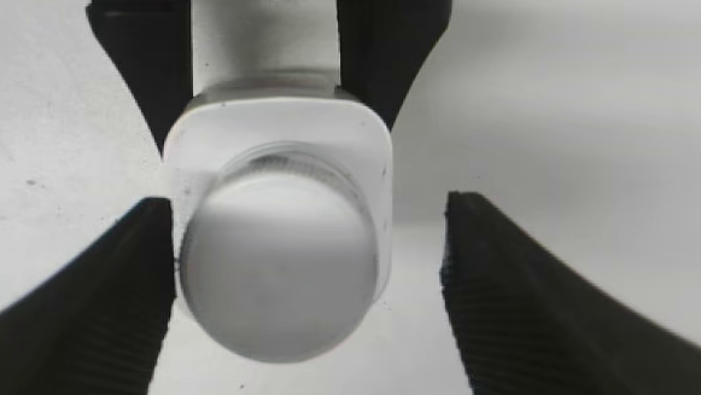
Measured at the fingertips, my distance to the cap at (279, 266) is 1 cm.
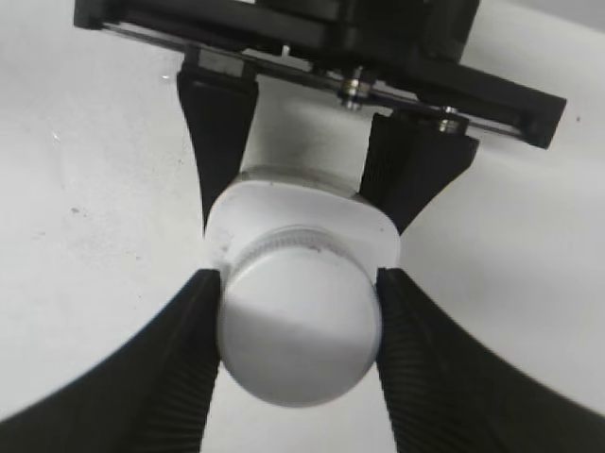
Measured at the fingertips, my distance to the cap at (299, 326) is 2 cm.
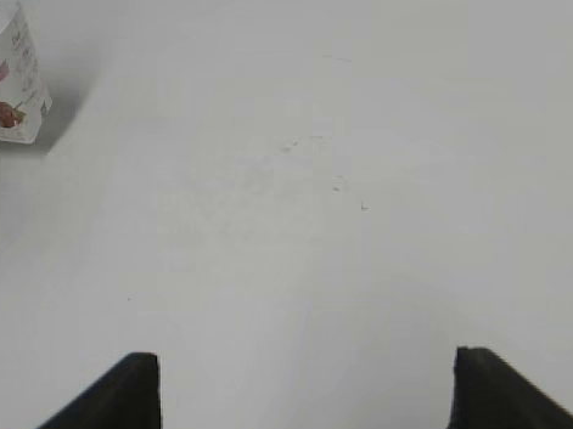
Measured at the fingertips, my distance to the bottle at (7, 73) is 40 cm.
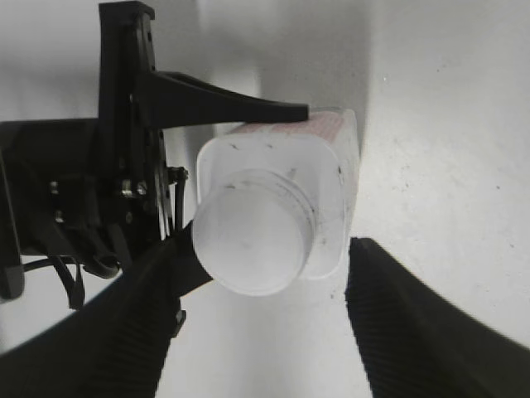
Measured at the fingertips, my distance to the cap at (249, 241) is 1 cm.
